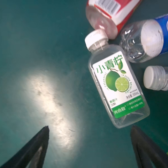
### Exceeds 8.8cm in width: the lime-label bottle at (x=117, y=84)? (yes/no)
No

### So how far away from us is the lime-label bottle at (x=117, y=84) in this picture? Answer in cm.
Close to 15.3cm.

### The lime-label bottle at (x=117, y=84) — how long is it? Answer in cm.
15.8cm or so.

